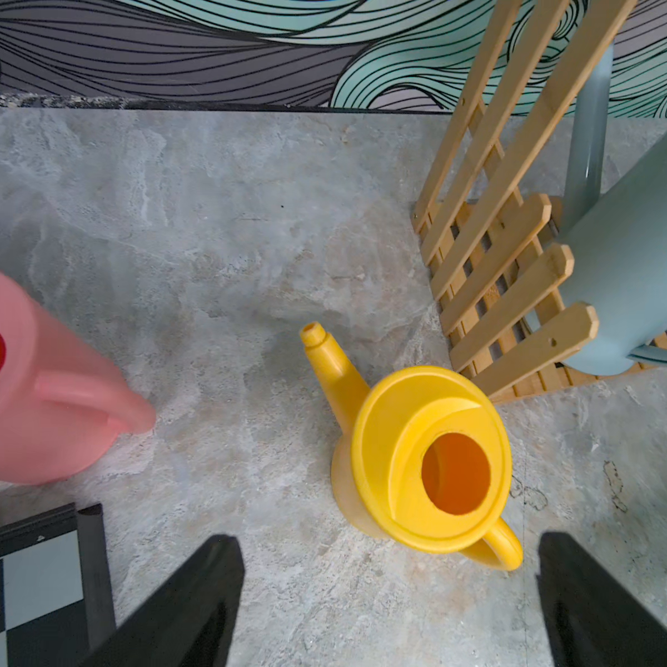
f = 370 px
Prompt: wrist cam says up or down from the gripper axis for the chessboard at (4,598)? Reply in plain English.
Response: In image space, the end effector points at the chessboard after moving down.

Prompt: How far is the chessboard in front of your fingers, counting only the gripper's forward direction? Measure in metres. Reply in plain English.
Response: Counting only the direction the gripper points, the chessboard is ahead of the jaw tips by 0.060m.

Prompt: remaining end effector advance to the yellow container at (423,448)? Measure in metres. Reply in plain English.
Response: Only counting the approach direction, the yellow container at (423,448) is forward of the fingertip plane by 0.075m.

Prompt: Tell me whether the yellow container at (423,448) is left or right of the end effector. Reply in plain English.
Response: To line up with the yellow container at (423,448), the gripper must shift right.

Prompt: Which way, and how far, should the hand shift sideways to be centered on the chessboard? Measure in metres. Reply in plain English.
Response: The left-right offset of the chessboard with respect to the end effector is 0.212m left.

